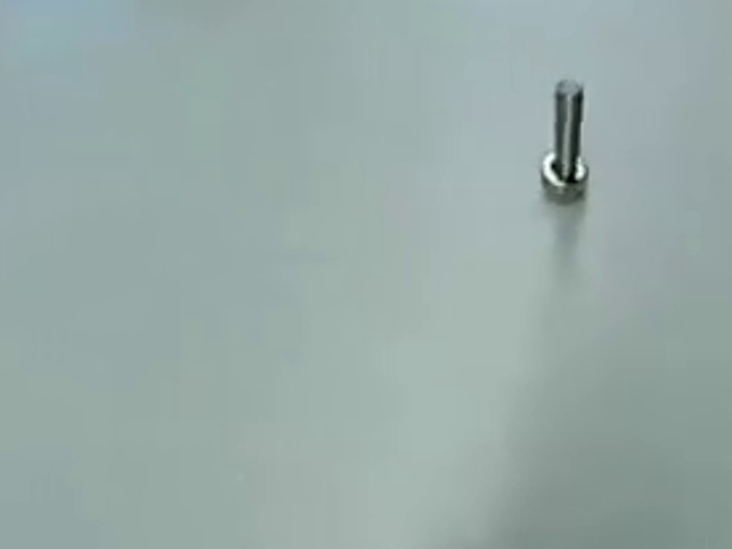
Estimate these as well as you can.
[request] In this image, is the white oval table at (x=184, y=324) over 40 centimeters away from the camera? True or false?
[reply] False.
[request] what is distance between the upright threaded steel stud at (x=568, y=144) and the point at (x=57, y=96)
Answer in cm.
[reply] I'd say 39.4 centimeters.
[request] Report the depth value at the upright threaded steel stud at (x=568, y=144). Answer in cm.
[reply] Somewhere near 21.0 centimeters.
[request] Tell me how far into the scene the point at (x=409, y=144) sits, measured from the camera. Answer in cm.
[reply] About 27.2 centimeters.
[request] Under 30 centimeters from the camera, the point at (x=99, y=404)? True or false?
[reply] True.
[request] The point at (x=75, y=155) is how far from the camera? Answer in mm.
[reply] Roughly 347 millimeters.
